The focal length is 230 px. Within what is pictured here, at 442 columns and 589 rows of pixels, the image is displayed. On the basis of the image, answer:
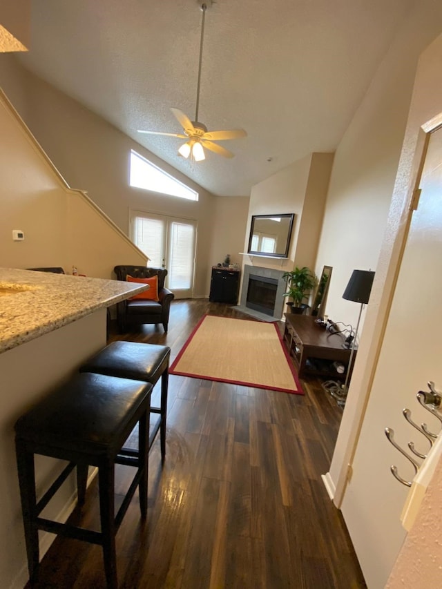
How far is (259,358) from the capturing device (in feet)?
10.4

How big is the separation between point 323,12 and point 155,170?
4007mm

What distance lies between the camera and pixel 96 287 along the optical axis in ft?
3.80

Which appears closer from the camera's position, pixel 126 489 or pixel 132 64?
pixel 126 489

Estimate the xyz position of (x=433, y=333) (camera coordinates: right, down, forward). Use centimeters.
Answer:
(73, 13, 80)

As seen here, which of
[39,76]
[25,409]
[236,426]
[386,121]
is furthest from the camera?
[39,76]

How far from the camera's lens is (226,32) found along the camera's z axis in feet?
7.16

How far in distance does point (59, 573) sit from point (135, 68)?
422cm

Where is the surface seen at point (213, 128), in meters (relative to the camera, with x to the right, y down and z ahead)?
(-0.12, -2.57, 3.62)

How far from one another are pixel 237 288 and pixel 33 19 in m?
5.27

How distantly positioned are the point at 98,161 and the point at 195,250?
2881mm

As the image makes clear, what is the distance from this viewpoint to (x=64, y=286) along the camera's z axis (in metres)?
1.11

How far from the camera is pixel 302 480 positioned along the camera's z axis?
150 cm

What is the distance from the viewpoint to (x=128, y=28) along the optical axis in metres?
2.28

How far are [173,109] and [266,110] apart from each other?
1.77m

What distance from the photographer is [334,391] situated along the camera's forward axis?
8.33 ft

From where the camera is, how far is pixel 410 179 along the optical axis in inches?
39.4

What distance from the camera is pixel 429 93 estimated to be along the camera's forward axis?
0.92m

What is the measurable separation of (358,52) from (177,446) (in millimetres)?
4019

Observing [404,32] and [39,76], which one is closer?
[404,32]

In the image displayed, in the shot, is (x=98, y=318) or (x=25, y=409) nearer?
(x=25, y=409)

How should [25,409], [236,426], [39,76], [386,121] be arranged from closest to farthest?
1. [25,409]
2. [236,426]
3. [386,121]
4. [39,76]

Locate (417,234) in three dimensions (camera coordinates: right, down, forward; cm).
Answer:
(79, -24, 94)
